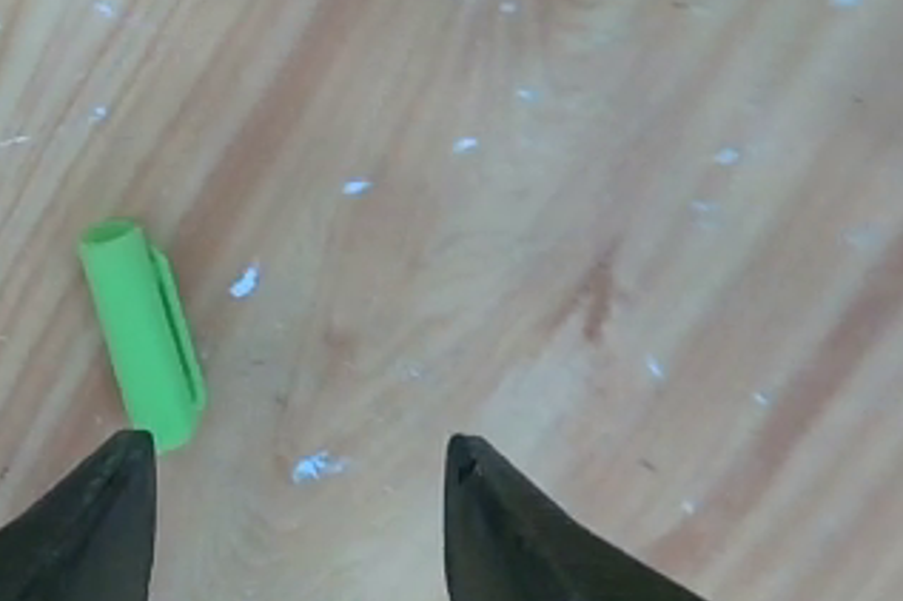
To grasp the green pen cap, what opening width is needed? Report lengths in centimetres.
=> 1.5 cm
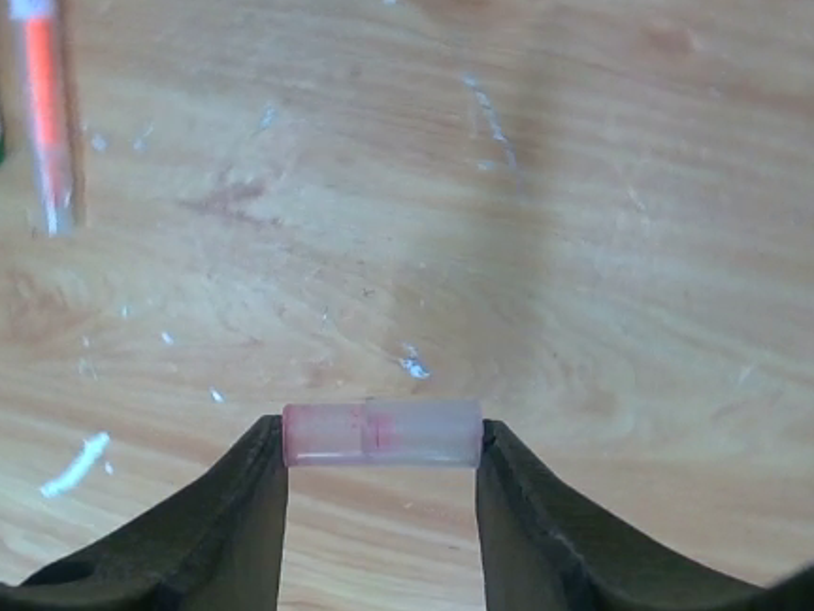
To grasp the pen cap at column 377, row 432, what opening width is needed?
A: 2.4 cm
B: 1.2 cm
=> B
